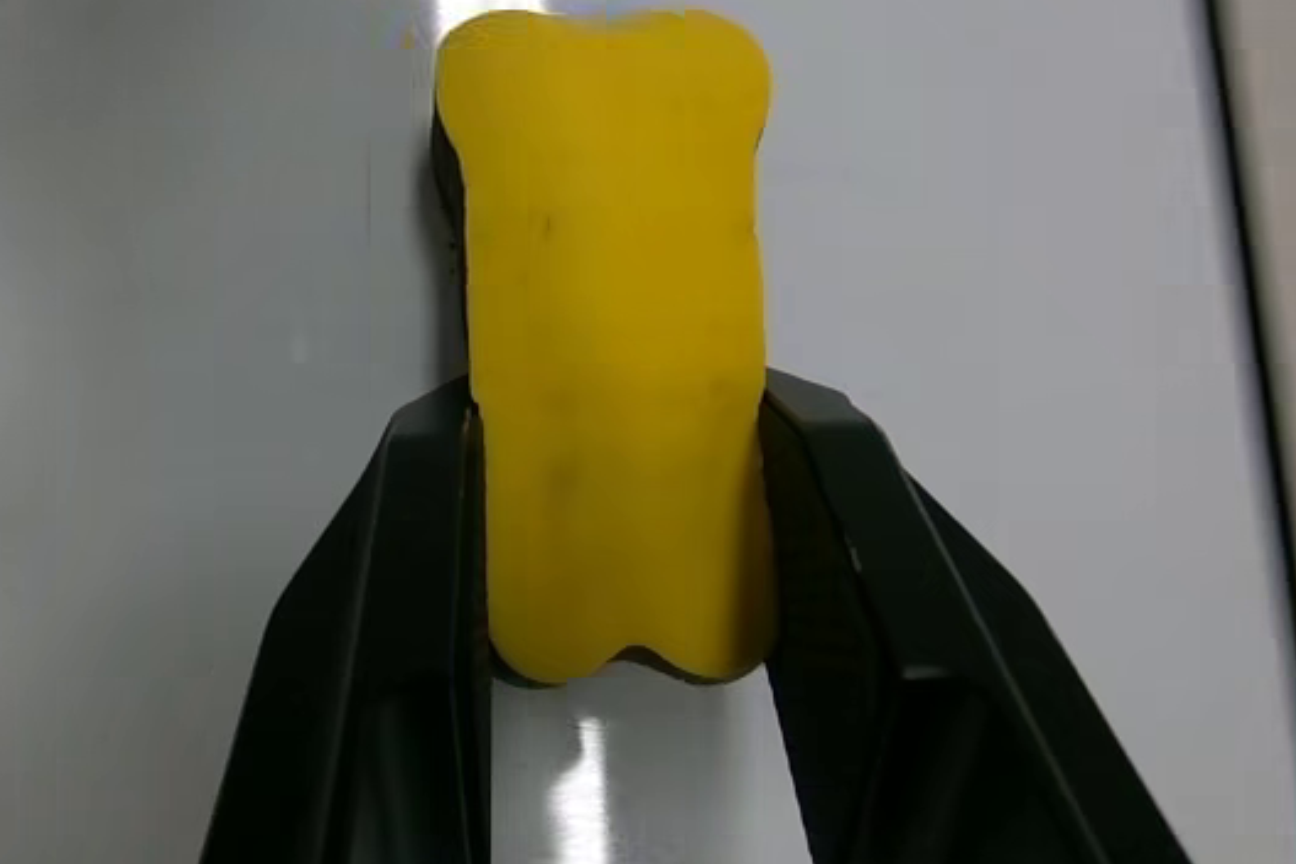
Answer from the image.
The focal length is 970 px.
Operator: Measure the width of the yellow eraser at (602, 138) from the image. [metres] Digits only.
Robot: 0.027
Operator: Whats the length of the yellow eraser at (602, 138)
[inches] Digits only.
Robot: 2.4
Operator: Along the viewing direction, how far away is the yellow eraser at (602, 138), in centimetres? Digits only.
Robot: 9.4
